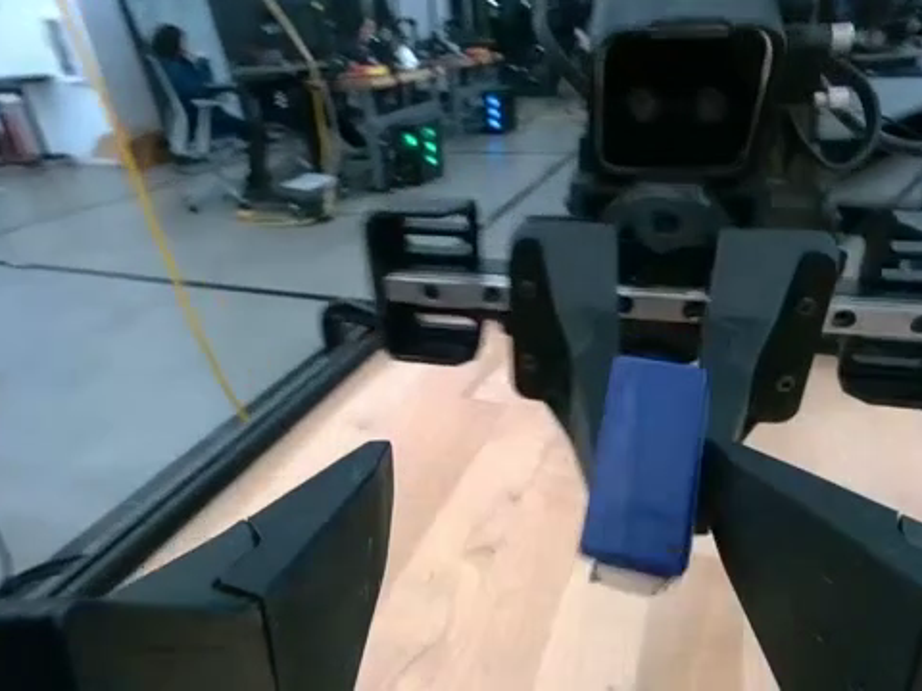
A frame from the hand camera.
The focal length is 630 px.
Operator: How wide must the gripper open to fit around the blue rectangle? Tell me briefly.
Robot: Best guess: 0.017 m.
Operator: wondering how long the blue rectangle is
Tell me briefly.
Robot: It's 0.034 m long.
Operator: distance camera the blue rectangle
Tell me briefly.
Robot: Roughly 0.099 m from the viewpoint.
